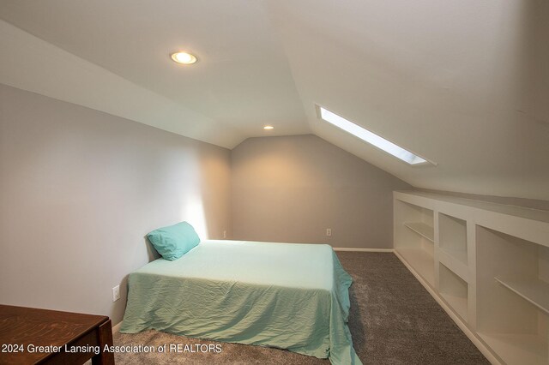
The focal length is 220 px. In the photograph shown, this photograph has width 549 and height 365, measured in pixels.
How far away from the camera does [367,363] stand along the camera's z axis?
159cm

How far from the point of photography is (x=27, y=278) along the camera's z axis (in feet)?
4.54

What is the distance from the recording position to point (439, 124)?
1324 mm

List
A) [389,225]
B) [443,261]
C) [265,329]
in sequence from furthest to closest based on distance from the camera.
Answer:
[389,225], [443,261], [265,329]

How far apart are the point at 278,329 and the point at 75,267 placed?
1.60 metres

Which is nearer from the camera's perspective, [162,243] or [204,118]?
[162,243]

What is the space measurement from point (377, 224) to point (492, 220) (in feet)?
8.10

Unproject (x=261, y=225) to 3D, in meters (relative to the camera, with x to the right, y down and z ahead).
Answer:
(-0.26, 0.85, 4.36)

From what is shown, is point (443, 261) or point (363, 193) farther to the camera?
point (363, 193)

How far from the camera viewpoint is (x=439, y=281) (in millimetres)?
2348

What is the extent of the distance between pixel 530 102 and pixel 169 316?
8.48ft

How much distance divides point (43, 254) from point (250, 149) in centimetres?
328

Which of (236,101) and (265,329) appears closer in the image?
(265,329)

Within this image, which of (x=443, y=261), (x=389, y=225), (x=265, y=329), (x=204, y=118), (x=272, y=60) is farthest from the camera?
(x=389, y=225)

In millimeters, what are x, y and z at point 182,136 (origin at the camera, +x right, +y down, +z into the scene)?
(-1233, -614, 2980)

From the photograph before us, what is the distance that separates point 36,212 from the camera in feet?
4.71

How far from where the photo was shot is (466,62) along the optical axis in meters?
0.78

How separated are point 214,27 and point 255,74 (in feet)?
1.92

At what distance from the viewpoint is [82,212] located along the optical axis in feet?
5.59

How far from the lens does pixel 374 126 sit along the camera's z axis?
2.00m

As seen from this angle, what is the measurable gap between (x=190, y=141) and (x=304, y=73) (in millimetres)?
2125

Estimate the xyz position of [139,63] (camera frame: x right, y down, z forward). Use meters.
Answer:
(-0.92, -0.81, 1.52)

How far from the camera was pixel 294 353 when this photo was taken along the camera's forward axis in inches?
67.2
